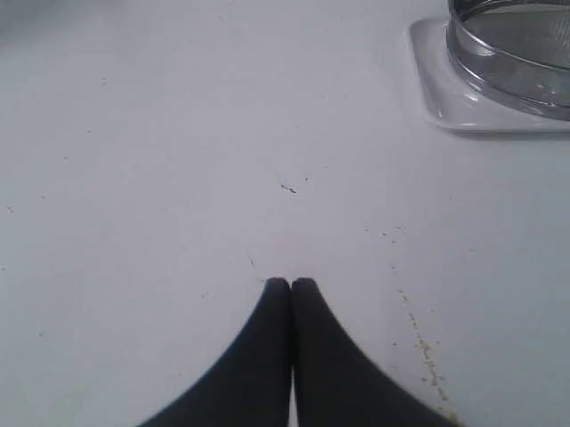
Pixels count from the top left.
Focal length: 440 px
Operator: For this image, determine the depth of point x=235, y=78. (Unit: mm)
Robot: 442 mm
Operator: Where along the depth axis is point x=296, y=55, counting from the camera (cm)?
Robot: 46.4 cm
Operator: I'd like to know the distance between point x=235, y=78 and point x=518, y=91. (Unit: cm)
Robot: 25.4 cm
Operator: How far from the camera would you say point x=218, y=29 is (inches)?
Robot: 20.6 in
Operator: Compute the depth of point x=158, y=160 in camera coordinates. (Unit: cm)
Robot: 36.1 cm
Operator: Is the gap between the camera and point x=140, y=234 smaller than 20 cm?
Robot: No
